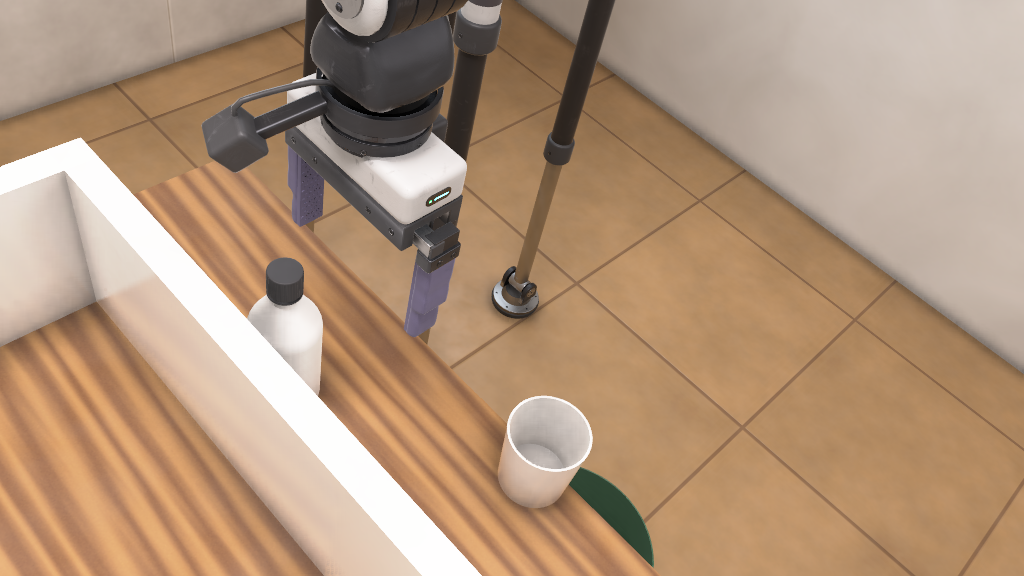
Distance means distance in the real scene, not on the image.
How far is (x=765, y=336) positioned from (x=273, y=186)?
1098 mm

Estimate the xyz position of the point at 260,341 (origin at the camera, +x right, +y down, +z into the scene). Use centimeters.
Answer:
(-16.4, 3.5, 58.8)

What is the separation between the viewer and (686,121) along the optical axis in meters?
2.343

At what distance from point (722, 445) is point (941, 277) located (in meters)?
0.724

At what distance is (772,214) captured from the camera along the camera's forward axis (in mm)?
2185

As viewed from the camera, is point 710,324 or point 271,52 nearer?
point 710,324

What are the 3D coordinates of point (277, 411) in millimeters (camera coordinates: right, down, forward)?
(-145, 76, 557)

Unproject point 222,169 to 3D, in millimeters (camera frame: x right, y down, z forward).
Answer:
(-286, -117, 891)

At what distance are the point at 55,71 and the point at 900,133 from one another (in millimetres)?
1815

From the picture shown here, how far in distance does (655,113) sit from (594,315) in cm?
74.3

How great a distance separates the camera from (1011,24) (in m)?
1.692

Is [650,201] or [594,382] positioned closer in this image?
[594,382]

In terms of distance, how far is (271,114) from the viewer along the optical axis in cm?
47.5

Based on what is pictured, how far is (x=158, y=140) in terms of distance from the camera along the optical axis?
1954 mm

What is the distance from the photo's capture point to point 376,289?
1.800m

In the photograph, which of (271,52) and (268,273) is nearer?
(268,273)

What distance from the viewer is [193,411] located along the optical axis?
0.700 meters

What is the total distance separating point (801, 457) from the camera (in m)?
1.731

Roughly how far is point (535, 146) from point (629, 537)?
111.1cm

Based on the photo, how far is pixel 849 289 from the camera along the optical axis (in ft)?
6.770

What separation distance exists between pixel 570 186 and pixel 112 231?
154.7 centimetres

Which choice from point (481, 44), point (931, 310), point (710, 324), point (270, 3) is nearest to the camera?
point (481, 44)

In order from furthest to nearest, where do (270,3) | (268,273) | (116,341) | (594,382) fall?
(270,3) → (594,382) → (116,341) → (268,273)
